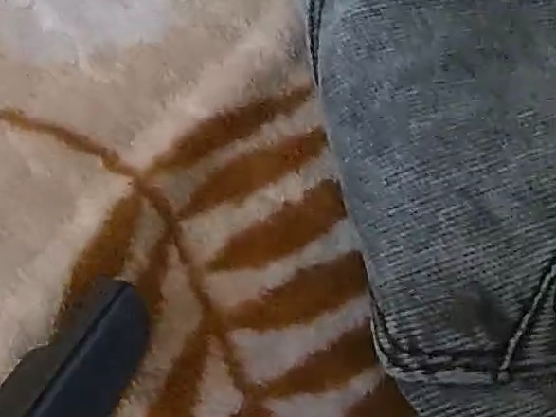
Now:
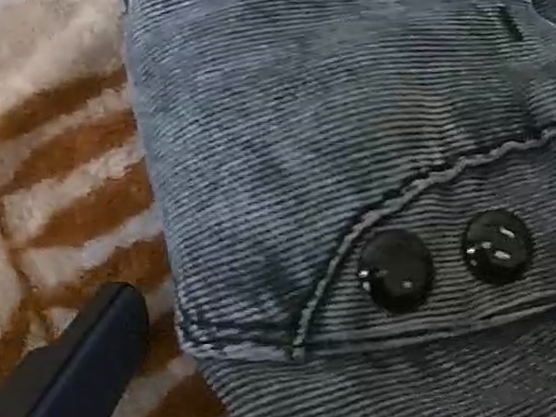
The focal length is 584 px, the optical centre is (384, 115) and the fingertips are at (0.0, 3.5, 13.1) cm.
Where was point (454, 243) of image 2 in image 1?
out of view
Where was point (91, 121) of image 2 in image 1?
[265, 146]
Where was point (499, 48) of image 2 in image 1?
out of view
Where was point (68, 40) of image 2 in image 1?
[239, 65]
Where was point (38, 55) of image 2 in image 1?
[207, 79]
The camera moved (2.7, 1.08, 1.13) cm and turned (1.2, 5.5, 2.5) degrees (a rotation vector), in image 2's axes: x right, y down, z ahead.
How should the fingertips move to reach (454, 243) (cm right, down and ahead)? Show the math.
In image 1: out of view, so can't triangulate
Depth ≈ 9.8 cm
Right of the camera = (x - centre x) × depth / focal length = (454 - 384) × 9.8 / 584 = 1.2 cm
Down from the camera = (y - centre y) × depth / focal length = (243 - 115) × 9.8 / 584 = 2.1 cm
From the fingertips = (right, down, depth) - fingertips = (1.2, 2.1, 9.8) - (0.0, 3.5, 13.1) = (1.2, -1.4, -3.3) cm
Between the fingers? no
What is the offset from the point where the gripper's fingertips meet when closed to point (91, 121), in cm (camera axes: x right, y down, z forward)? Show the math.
In image 1: (265, 146)
Lens distortion: too large to triangulate
Depth ≈ 12.3 cm
Right of the camera ≈ -6.8 cm
Down from the camera ≈ 0.1 cm
From the fingertips = (right, down, depth) - fingertips = (-6.8, 0.1, 12.3) - (0.0, 3.5, 13.1) = (-6.8, -3.4, -0.8) cm
Between the fingers? no
